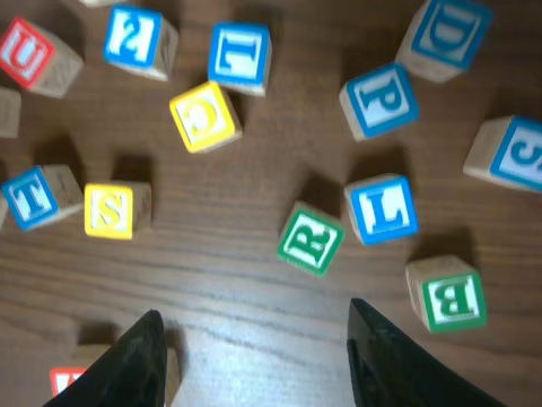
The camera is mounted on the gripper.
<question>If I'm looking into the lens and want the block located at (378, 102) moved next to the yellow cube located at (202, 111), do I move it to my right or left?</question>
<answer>Right</answer>
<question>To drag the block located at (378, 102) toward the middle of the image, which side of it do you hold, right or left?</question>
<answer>Left</answer>
